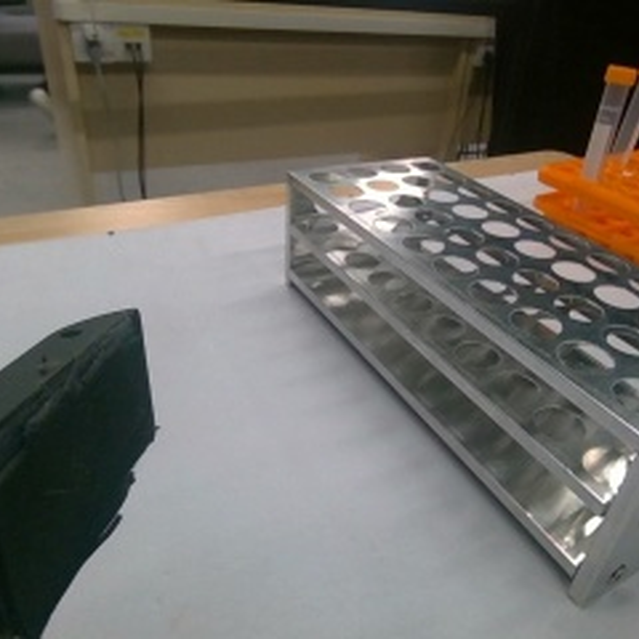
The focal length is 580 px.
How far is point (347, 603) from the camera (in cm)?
19.1
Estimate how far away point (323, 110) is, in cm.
171.9
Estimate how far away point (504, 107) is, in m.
1.541
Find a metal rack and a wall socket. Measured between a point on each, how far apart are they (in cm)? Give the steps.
Metal rack: at (549, 352), depth ≈ 19.2 cm
Wall socket: at (113, 33), depth ≈ 133.4 cm
Gap across the image ≈ 94.7 cm
Depth gap = 133.4 - 19.2 = 114.2 cm
Total distance = √(gap across the image² + depth gap²) = √(94.7² + 114.2²) = 148.4 cm
